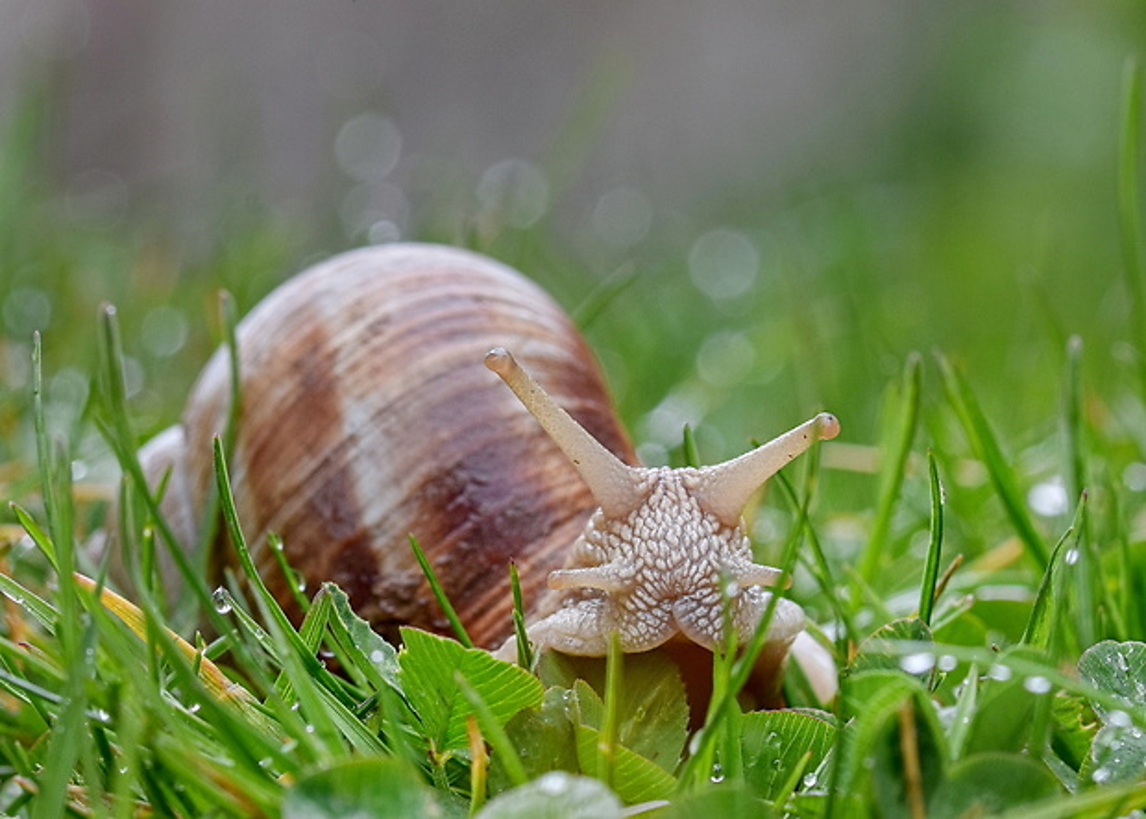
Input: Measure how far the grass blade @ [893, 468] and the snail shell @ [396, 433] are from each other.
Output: Close to 3.9 centimetres.
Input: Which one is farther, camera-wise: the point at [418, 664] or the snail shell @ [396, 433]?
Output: the snail shell @ [396, 433]
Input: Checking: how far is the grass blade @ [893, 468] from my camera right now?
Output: 15.0 centimetres from the camera.
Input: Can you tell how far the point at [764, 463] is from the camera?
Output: It's about 13.7 centimetres away.
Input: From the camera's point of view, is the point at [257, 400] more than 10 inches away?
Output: Nope.
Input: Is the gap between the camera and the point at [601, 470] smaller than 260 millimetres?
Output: Yep.
